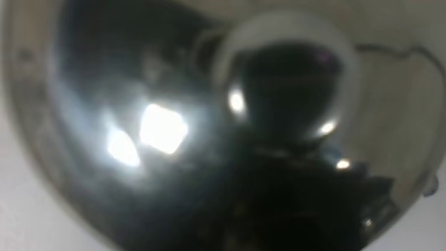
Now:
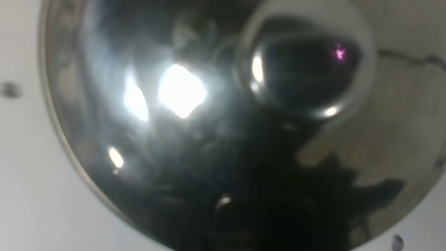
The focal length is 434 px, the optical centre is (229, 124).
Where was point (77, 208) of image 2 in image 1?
out of view
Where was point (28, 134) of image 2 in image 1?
out of view
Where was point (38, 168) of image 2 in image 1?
out of view
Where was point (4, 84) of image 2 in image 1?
out of view
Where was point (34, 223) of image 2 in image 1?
out of view
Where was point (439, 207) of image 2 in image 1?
out of view
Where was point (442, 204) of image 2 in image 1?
out of view
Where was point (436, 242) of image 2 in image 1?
out of view
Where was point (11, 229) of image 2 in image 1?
out of view
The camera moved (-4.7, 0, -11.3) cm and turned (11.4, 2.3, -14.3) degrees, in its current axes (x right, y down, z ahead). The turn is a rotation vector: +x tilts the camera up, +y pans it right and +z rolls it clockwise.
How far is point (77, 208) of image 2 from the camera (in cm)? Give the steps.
Match in image 1: out of view, so can't triangulate
Depth: about 25.0 cm
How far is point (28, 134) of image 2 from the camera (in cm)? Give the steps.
Match in image 1: out of view, so can't triangulate
Depth: about 24.6 cm
